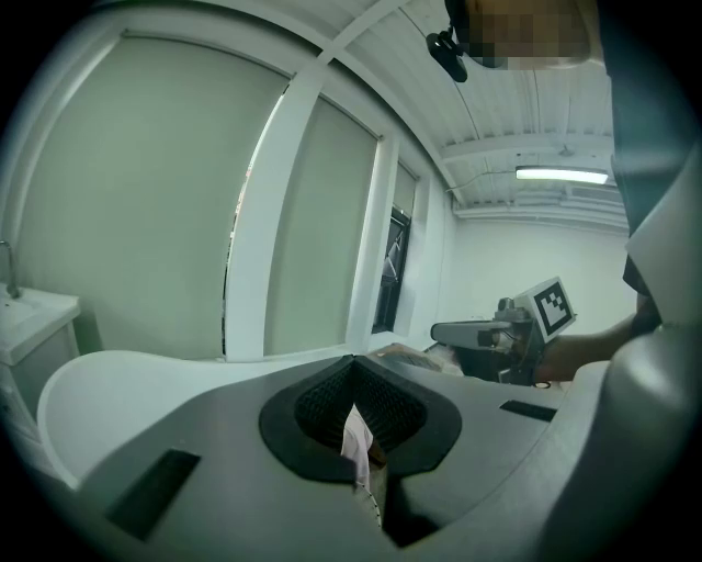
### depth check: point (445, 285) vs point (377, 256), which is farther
Of point (445, 285) and point (377, 256), the camera is farther from point (445, 285).

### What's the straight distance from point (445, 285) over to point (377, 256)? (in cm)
The direct distance between point (445, 285) and point (377, 256) works out to 209 centimeters.

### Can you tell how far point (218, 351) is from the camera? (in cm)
Relative to the camera, point (218, 351) sits at a depth of 85 centimeters.

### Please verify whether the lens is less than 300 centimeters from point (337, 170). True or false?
true

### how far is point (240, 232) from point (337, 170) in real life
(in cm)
The straight-line distance between point (337, 170) and point (240, 232) is 98 centimeters.

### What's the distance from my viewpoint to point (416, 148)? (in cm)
The estimated depth of point (416, 148) from the camera is 176 centimeters.

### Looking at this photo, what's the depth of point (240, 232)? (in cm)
The distance from the camera to point (240, 232) is 75 centimeters.

